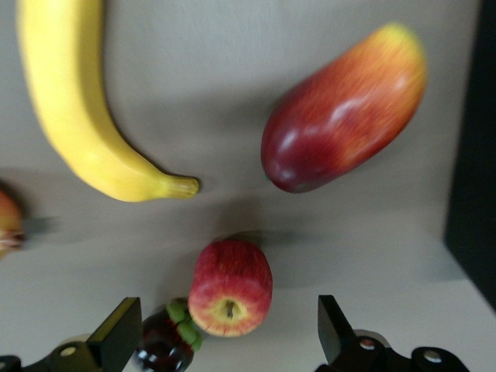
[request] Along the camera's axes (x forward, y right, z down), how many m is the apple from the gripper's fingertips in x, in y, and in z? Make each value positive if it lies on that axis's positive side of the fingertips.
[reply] (0.052, -0.004, 0.009)
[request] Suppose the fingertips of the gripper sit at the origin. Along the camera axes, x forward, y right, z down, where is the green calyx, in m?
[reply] (0.115, -0.049, 0.071)
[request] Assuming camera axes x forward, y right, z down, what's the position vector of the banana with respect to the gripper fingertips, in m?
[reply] (0.024, -0.101, -0.116)
